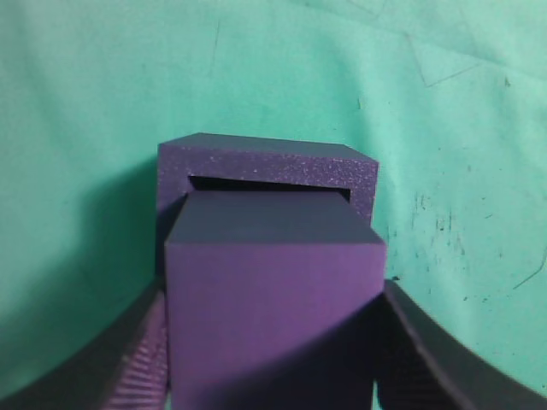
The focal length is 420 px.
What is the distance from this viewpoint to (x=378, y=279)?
0.11 meters

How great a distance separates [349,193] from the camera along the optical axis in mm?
157

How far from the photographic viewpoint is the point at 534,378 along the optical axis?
0.26 m

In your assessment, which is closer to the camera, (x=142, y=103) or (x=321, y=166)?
(x=321, y=166)

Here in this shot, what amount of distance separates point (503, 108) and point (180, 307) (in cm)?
20.6

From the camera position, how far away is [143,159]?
0.23 meters

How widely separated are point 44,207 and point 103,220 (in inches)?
1.34

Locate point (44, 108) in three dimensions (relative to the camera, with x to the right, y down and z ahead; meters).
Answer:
(-0.125, -0.044, 0.230)

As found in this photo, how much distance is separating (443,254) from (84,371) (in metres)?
0.21

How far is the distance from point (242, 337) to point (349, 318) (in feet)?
0.09

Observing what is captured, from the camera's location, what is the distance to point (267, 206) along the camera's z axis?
0.14 metres

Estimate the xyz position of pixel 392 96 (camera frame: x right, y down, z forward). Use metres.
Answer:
(0.063, -0.050, 0.228)

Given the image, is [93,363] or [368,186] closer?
[93,363]

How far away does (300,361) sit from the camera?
0.11 metres

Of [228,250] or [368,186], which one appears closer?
[228,250]

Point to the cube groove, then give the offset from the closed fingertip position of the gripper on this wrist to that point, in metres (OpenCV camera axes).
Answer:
(266, 186), offset (-0.002, -0.027, 0.041)

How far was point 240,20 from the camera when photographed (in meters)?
0.22

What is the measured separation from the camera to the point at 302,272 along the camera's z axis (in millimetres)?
105
